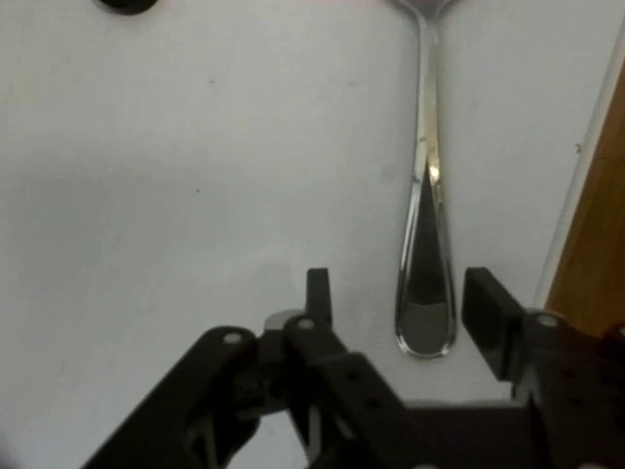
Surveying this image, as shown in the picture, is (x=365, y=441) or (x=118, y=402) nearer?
(x=365, y=441)

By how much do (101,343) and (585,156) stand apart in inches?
8.44

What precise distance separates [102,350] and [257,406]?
12.5 cm

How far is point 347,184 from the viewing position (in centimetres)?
19.5

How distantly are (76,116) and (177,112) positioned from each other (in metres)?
0.05

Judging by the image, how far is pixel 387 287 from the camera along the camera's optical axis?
7.54 inches

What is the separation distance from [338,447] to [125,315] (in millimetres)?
152

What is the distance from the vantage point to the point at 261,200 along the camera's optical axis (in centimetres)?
20.1

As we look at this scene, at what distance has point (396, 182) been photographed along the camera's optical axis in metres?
0.19

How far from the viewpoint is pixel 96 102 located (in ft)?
0.71

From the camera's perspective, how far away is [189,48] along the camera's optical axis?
0.685 feet

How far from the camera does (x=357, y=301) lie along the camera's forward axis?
193 mm

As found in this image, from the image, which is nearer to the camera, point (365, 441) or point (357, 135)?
point (365, 441)

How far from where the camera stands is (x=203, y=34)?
0.682ft

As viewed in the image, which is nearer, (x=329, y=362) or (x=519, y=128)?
(x=329, y=362)

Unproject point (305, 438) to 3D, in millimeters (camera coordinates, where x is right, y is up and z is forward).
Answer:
(-2, -48, 113)

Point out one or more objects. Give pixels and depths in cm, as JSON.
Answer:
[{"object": "slender silvery metal spoon", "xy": [426, 247], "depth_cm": 18.9}]

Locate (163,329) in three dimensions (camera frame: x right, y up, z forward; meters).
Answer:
(-0.065, -0.041, 0.207)
